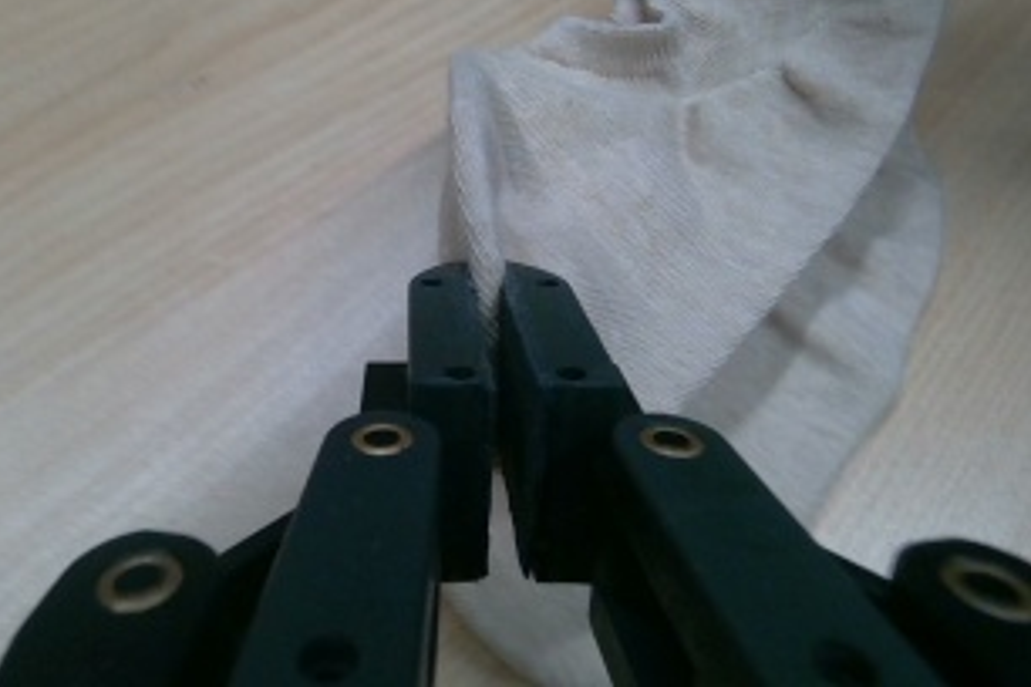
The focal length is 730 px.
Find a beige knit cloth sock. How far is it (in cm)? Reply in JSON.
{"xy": [692, 170], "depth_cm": 16.7}
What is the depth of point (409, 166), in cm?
19.4
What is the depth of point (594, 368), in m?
0.080
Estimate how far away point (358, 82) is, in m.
0.211
